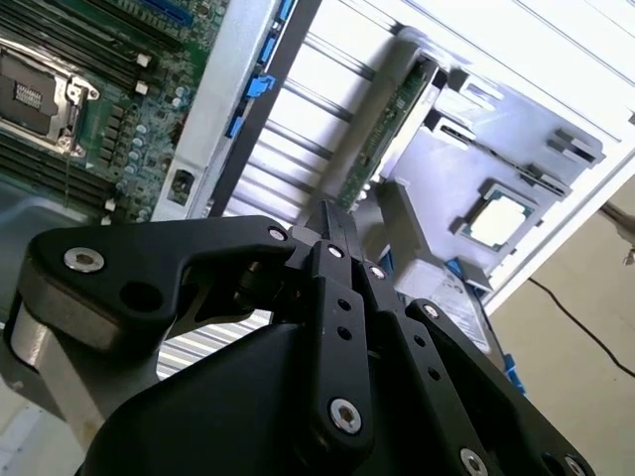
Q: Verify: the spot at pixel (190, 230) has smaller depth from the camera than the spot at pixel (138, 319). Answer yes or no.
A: No
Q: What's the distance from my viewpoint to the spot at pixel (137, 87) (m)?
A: 0.30 metres
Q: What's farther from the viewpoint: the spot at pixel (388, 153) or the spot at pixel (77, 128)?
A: The spot at pixel (77, 128)
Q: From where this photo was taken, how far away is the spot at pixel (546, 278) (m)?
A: 1.42 metres
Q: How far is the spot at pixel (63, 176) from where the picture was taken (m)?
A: 0.36 metres
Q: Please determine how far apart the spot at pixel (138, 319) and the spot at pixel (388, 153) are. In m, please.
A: 0.24 metres
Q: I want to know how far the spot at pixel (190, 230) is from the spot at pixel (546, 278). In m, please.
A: 1.59 metres
